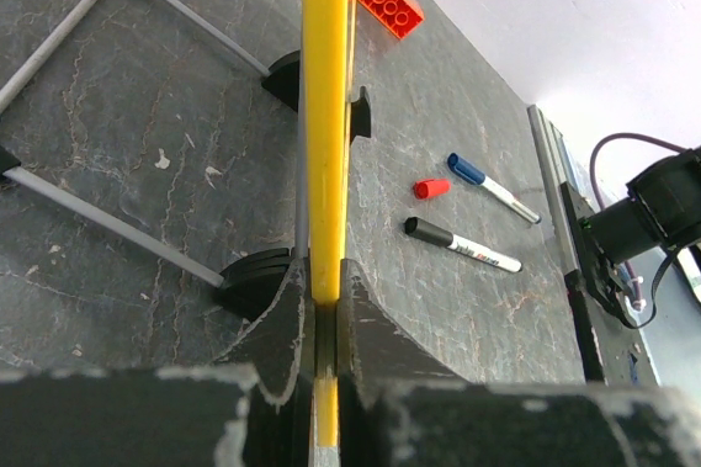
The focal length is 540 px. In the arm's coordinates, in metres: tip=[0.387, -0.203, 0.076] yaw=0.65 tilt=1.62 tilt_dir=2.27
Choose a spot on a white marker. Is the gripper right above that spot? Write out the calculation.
White marker: pixel (426, 232)
Going straight down, the gripper lands at: (205, 361)
Gap right in the picture ≈ 0.137 m
Gap up in the picture ≈ 0.134 m
Picture right, in the arm's axes = (cos(yaw), sin(yaw)) = (cos(0.65), sin(0.65)) = (0.796, 0.605)
Picture up, in the arm's axes = (-sin(yaw), cos(yaw)) = (-0.605, 0.796)
Move = gap right × picture right + gap up × picture up = 0.137 × (0.796, 0.605) + 0.134 × (-0.605, 0.796) = (0.028, 0.190) m
New position = tip + move = (0.387, -0.203) + (0.028, 0.190) = (0.415, -0.013) m
Distance to move = √(0.028² + 0.190²) = 0.192 m
Lined up (within 0.02 m)? 0.192 ≥ 0.02, so no
